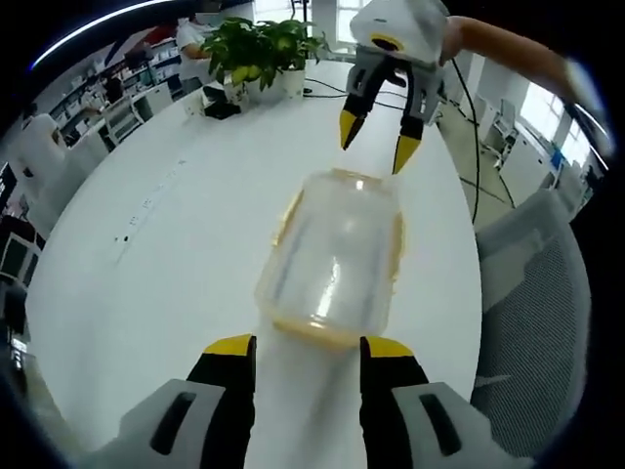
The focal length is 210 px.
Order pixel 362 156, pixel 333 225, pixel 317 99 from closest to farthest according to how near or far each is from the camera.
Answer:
pixel 333 225 → pixel 362 156 → pixel 317 99

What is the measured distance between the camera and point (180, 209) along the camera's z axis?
0.975ft

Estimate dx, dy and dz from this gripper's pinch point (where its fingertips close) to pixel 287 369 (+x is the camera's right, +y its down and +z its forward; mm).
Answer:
(-19, 80, 57)

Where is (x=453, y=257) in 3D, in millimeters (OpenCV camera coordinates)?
(217, 24, 254)

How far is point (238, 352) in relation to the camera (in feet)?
0.274

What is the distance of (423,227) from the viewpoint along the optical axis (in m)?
0.283

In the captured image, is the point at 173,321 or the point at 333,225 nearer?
the point at 173,321

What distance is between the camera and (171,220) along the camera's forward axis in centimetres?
28.5

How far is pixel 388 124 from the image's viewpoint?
472mm

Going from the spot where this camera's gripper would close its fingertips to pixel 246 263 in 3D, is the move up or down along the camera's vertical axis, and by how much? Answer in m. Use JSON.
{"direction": "up", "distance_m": 0.023}

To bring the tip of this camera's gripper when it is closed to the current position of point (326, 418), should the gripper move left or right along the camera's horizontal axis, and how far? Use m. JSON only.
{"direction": "right", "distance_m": 0.021}

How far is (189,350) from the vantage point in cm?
18.4

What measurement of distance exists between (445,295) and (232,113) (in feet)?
2.199

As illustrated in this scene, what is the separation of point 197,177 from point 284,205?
0.640 feet

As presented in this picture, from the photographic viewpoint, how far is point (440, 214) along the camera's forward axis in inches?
11.77

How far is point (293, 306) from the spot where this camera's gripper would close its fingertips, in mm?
98

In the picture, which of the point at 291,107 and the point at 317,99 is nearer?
the point at 291,107

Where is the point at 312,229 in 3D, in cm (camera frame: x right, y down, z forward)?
(0.4, -1.6, 27.5)

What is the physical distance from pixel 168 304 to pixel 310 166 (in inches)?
12.28

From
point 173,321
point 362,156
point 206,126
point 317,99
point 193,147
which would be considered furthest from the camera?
point 317,99

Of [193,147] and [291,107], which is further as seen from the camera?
[291,107]

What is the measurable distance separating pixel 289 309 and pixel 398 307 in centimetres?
12.7

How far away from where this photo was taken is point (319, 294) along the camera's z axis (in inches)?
8.95

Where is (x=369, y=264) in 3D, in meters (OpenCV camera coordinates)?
(0.076, 0.028, 0.249)

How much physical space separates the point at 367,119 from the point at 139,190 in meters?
0.601

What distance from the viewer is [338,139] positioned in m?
0.407

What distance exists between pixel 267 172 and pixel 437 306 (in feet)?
1.100
